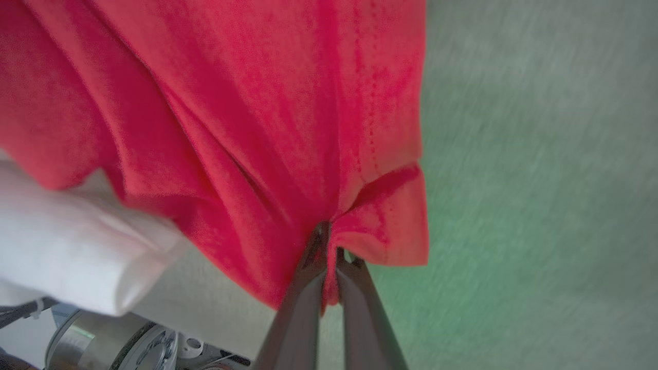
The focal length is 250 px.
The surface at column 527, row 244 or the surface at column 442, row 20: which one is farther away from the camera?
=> surface at column 527, row 244
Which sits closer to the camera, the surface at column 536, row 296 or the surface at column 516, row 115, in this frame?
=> surface at column 516, row 115
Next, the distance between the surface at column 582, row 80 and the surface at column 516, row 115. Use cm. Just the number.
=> 2.2
